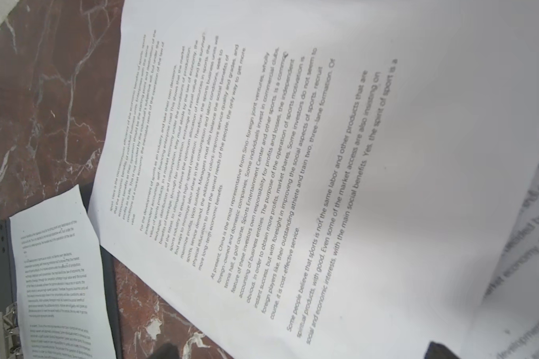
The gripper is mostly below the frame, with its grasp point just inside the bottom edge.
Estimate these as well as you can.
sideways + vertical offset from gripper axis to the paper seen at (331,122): right by 19mm, then up by 59mm
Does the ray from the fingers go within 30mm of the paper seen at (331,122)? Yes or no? no
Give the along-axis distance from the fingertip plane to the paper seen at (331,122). 83mm
